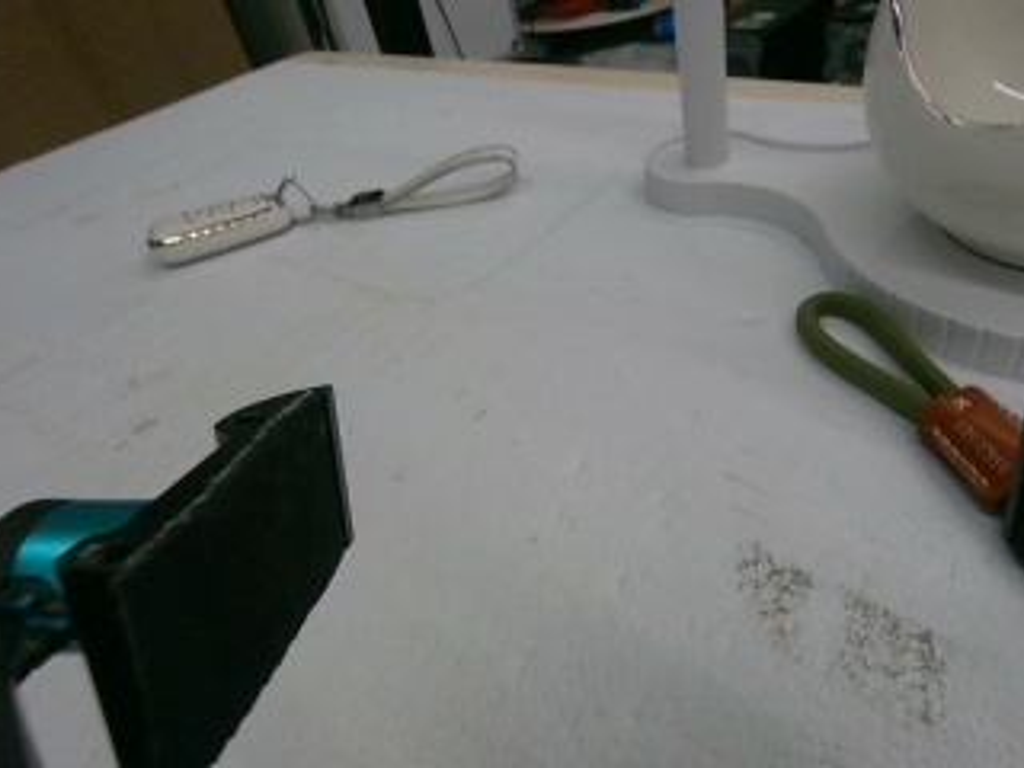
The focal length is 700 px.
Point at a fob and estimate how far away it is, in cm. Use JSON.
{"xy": [200, 232], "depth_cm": 34.0}
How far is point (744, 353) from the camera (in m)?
0.231
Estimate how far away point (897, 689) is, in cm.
14.3
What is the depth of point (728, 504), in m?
0.186
